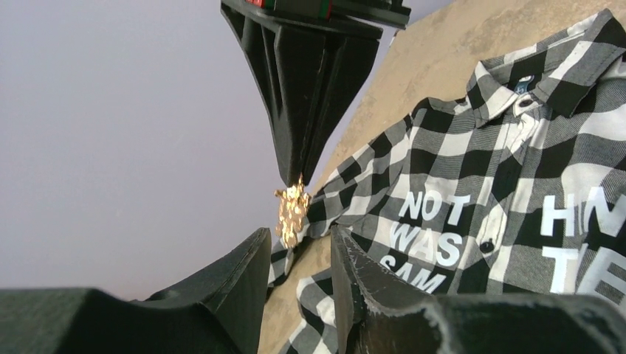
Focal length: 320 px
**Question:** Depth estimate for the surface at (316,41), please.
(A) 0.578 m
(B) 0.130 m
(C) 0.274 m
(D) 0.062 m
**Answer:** (B) 0.130 m

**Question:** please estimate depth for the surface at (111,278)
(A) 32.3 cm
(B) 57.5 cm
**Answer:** (B) 57.5 cm

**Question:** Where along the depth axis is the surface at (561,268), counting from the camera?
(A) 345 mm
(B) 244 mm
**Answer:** (B) 244 mm

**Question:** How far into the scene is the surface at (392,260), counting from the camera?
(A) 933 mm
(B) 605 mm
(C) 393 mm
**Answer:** (C) 393 mm

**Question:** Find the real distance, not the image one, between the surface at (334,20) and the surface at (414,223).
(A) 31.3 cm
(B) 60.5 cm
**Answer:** (A) 31.3 cm

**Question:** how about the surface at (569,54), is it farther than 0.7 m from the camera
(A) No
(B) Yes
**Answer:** (A) No

